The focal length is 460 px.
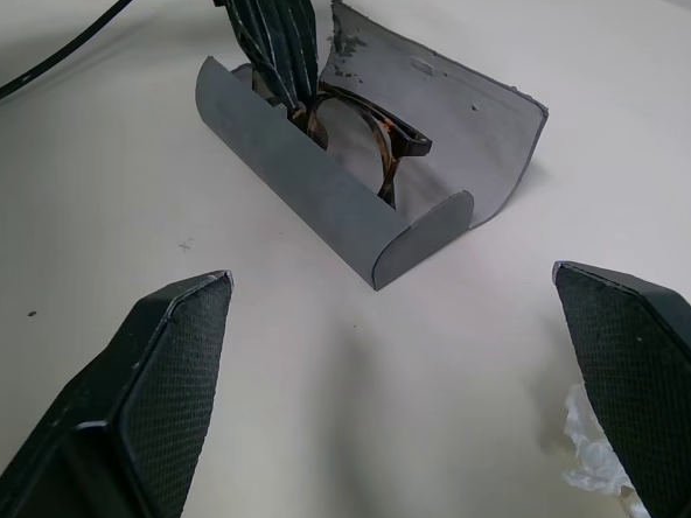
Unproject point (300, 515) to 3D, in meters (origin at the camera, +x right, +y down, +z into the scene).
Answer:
(-0.013, 0.074, 0.133)

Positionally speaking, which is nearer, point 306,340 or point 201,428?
point 201,428

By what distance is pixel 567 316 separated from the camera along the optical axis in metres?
0.097

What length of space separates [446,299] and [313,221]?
67 millimetres

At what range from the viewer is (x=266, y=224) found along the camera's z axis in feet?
0.709

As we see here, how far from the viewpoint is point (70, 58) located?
30.1 centimetres

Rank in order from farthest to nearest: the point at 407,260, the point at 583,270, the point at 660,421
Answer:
the point at 407,260, the point at 583,270, the point at 660,421

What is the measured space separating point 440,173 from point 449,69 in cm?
5.1

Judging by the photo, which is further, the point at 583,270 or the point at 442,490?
the point at 442,490

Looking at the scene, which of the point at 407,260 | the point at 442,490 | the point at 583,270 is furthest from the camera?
the point at 407,260

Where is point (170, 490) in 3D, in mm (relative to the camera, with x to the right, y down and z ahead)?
(-26, 34, 67)

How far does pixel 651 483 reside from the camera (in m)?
0.068

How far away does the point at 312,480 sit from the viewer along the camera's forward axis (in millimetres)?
139

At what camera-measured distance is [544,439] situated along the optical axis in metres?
0.151

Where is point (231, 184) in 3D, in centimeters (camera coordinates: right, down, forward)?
(-5.8, -3.8, 23.4)

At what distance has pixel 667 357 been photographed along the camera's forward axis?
0.065 meters

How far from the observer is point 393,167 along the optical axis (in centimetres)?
21.4

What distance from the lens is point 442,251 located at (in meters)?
0.208

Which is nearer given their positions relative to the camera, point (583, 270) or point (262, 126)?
point (583, 270)

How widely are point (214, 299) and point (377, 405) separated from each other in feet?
0.285

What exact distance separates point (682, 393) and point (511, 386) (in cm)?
10.6

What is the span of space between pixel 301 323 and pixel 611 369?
4.66 inches

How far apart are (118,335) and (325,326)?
115mm
